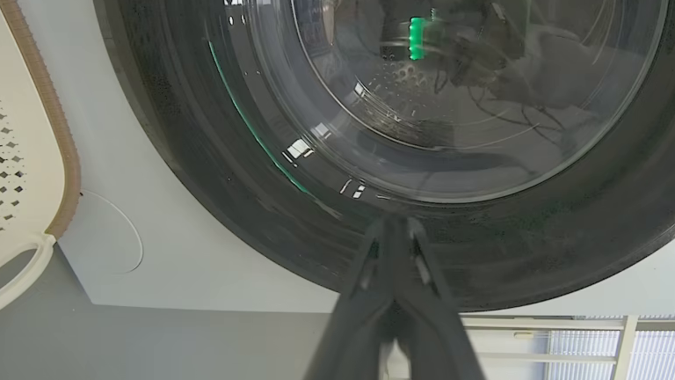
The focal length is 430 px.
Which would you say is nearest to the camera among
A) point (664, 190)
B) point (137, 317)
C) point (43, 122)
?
point (664, 190)

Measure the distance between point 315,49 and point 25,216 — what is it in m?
0.26

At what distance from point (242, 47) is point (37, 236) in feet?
0.68

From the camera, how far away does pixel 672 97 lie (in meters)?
0.24

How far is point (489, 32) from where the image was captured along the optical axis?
29.2cm

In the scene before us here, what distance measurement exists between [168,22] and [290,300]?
28.5cm

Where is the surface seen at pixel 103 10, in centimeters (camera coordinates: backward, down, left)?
(-30.5, -12.3, 15.9)

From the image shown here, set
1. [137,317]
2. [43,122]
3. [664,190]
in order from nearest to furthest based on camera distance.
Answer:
[664,190] < [43,122] < [137,317]

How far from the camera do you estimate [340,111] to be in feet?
1.15

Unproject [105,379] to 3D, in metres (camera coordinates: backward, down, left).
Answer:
(-0.563, 0.224, 0.271)

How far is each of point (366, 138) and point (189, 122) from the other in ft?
0.44

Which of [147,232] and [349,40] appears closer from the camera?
[349,40]

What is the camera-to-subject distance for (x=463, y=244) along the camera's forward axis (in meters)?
0.33

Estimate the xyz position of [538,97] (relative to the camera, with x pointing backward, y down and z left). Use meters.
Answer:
(-0.296, -0.068, -0.149)

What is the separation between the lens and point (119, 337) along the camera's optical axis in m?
0.58

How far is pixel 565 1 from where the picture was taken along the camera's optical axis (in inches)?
10.43

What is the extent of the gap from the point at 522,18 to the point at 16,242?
1.314 ft

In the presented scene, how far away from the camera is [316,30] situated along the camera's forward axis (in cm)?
32.5

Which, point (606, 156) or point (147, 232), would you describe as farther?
point (147, 232)

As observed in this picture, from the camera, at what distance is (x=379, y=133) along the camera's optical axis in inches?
13.85

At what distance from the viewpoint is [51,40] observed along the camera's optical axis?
35.9 centimetres

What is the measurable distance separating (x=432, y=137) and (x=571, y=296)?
0.668 feet
